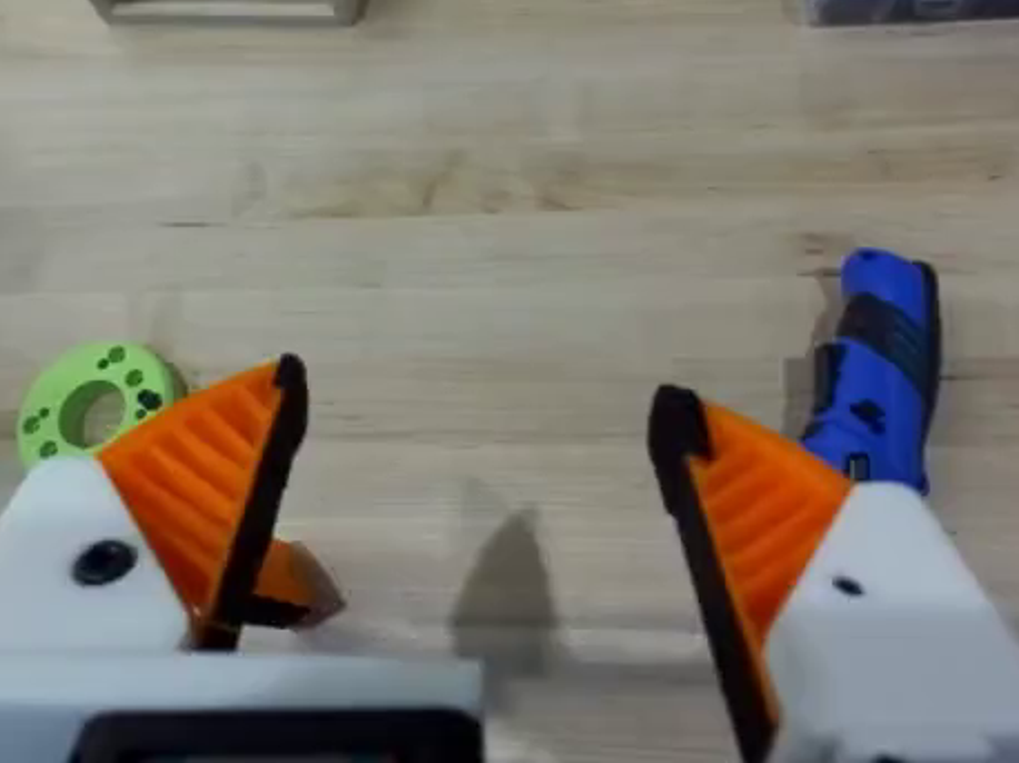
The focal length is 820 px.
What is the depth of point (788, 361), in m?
0.412
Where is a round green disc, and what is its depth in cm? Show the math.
Pixel: (105, 370)
Opposite edges: (19, 438), (156, 356)
Span in the image = √((156 − 19)² + (438 − 356)²) = 160 px
True span ≈ 8.6 cm
Depth = focal length × true span ÷ span in the image = 820 × 8.6 ÷ 160 = 44.1 cm
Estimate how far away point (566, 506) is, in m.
0.402
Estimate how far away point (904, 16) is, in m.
0.471
